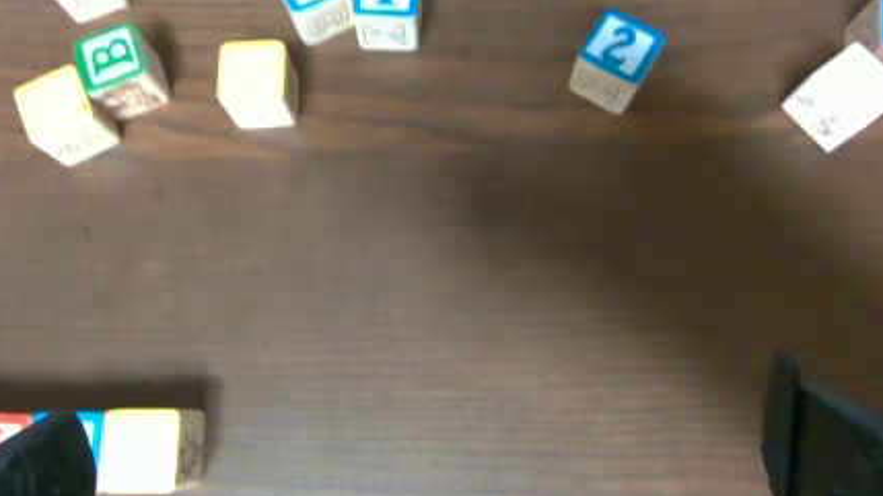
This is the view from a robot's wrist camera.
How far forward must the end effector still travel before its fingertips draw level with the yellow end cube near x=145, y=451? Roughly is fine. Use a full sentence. Only counting the approach direction, the yellow end cube near x=145, y=451 is forward of the fingertip plane by 12 centimeters.
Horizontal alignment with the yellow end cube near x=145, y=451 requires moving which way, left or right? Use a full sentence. In the photo, the yellow end cube near x=145, y=451 is found to the left of the gripper.
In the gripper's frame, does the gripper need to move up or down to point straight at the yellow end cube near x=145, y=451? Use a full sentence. To aim directly at the yellow end cube near x=145, y=451, the end effector must shift, in its own frame, down.
